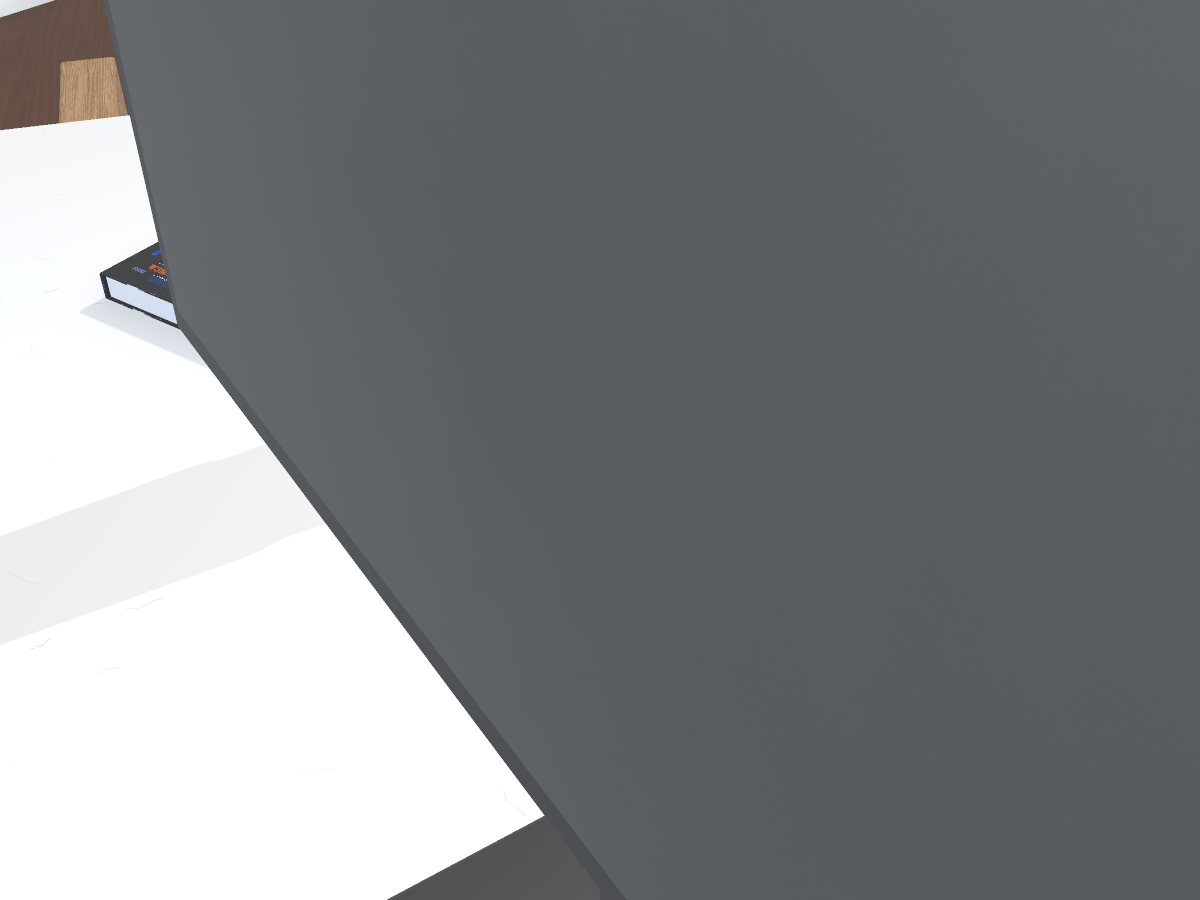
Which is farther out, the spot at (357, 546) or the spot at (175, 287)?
The spot at (175, 287).
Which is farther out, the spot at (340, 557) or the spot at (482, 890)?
The spot at (340, 557).
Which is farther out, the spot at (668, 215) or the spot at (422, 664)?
The spot at (422, 664).
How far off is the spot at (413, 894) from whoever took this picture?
435 millimetres.
